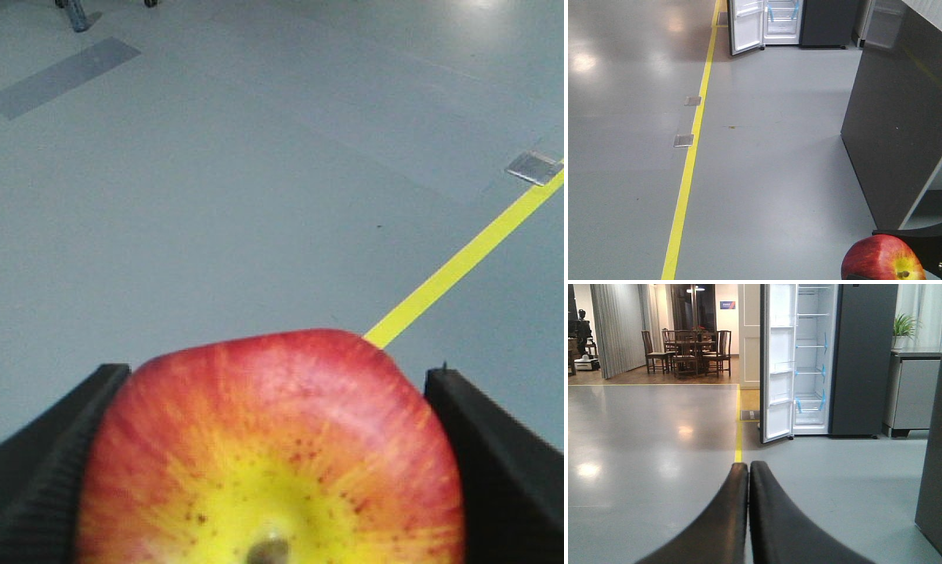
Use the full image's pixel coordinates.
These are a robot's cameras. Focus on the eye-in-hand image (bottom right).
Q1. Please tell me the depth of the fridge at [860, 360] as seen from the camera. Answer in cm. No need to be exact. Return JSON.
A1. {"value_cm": 251}

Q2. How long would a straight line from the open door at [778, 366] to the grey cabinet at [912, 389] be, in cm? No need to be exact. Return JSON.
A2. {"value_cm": 124}

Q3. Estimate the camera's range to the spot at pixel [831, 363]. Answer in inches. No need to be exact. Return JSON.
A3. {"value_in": 102}

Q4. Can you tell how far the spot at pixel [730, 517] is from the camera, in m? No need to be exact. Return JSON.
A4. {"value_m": 0.08}

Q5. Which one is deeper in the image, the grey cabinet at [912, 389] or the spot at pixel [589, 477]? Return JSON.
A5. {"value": "grey cabinet at [912, 389]"}

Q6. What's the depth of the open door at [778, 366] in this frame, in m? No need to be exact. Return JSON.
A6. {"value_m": 2.40}

